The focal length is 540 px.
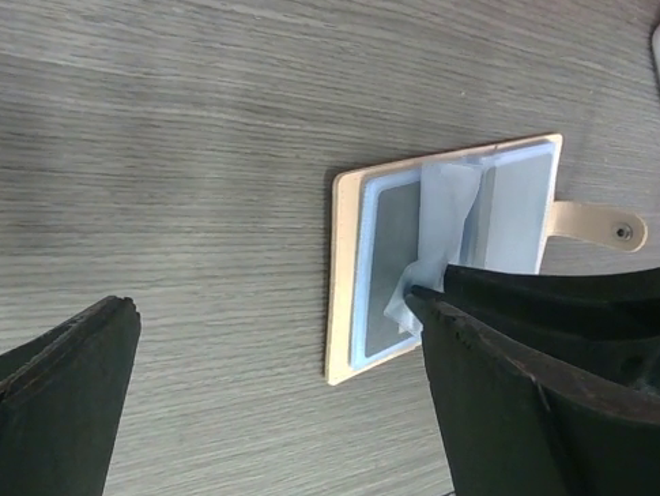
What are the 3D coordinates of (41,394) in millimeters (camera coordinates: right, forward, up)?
(-49, 87, -25)

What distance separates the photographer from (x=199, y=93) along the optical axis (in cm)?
17.8

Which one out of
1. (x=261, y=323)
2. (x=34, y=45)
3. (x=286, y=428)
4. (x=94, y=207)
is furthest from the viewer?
(x=286, y=428)

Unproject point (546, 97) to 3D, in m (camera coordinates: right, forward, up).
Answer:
(0.114, 0.290, 0.080)

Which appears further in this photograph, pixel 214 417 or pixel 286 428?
pixel 286 428

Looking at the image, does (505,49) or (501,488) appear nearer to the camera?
(501,488)

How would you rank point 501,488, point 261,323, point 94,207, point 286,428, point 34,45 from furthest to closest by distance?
1. point 286,428
2. point 261,323
3. point 94,207
4. point 34,45
5. point 501,488

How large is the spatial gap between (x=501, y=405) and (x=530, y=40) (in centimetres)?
22.5

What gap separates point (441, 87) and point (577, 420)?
0.641ft

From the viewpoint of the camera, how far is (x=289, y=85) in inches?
7.76

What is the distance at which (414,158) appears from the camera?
0.25 m

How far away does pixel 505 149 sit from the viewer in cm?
27.8

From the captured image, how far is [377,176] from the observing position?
0.23 m

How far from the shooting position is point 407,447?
12.60 inches

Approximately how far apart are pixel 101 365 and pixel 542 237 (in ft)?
0.89

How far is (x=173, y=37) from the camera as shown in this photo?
0.17 meters

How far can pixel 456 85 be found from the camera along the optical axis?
0.814ft

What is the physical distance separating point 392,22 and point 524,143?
0.11 m

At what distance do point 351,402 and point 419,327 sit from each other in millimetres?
52

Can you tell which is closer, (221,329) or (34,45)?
(34,45)

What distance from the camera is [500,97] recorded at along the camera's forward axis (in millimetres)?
269

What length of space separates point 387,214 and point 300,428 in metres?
0.11

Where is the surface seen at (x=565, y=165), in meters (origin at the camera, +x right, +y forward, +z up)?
(0.137, 0.321, 0.048)
